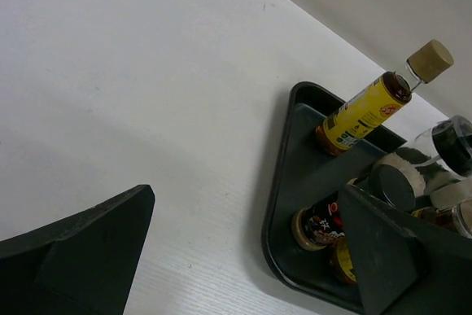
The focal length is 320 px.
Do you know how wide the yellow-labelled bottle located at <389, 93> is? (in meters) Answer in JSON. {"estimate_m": 0.04}
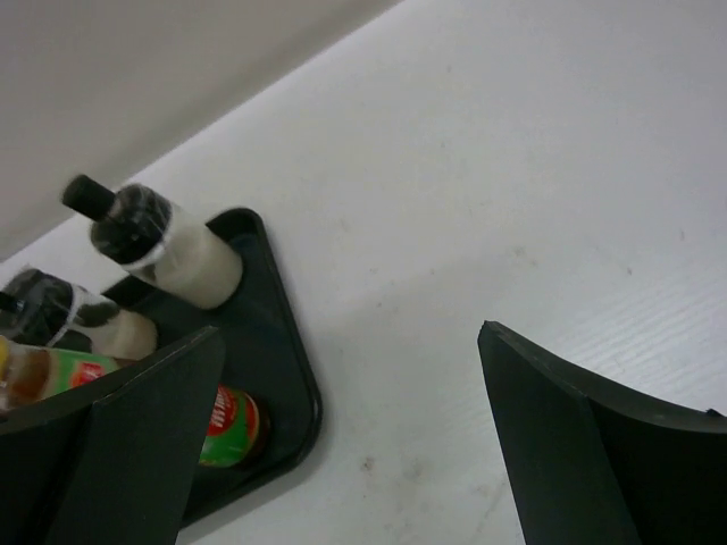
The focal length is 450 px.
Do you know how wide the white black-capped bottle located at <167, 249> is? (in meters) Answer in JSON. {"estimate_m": 0.06}
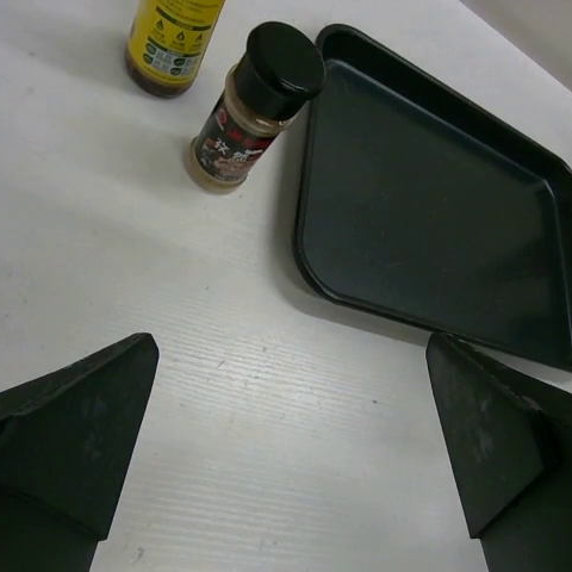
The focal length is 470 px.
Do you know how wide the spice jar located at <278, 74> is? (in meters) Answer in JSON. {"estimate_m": 0.04}
